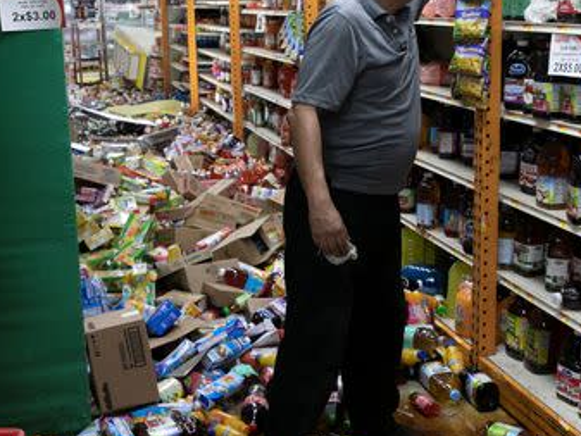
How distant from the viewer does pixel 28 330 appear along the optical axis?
3654 millimetres

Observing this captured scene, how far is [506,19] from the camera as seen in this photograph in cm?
397

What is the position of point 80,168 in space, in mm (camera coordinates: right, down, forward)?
(-1483, -355, 6166)

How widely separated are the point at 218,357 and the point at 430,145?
69.8 inches

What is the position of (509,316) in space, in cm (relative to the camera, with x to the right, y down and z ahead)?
(104, 47, 411)

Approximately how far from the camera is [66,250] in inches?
143

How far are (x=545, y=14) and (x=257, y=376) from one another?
2.15 metres

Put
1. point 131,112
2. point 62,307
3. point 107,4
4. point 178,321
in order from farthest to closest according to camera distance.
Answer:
point 107,4 → point 131,112 → point 178,321 → point 62,307

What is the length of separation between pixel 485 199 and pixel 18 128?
208cm

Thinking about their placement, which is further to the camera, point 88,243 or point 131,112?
point 131,112

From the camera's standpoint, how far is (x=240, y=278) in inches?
210

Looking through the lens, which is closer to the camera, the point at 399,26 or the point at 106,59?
the point at 399,26

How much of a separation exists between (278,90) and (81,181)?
3.08 metres

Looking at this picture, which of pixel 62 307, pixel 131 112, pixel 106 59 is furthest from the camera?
pixel 106 59

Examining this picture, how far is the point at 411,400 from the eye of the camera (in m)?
4.01

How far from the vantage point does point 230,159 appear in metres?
9.26

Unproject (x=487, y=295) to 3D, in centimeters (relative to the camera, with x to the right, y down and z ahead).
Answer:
(94, 37, 413)

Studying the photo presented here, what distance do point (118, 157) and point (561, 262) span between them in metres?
5.29

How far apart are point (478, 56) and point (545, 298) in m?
1.11

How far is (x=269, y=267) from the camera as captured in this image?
585 centimetres

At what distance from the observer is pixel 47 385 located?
3737mm

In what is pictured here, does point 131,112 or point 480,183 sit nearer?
point 480,183

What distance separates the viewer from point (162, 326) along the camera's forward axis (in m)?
4.57
